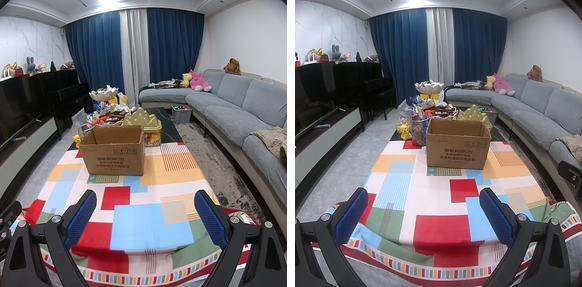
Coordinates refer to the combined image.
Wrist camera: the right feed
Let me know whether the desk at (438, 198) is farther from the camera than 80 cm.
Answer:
No.
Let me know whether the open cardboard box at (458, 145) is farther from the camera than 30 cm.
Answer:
Yes.
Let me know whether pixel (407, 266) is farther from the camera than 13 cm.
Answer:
Yes.
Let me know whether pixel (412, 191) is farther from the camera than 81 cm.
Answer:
No.
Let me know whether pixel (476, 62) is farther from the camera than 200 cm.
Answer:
Yes.
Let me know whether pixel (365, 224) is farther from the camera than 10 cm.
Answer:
Yes.
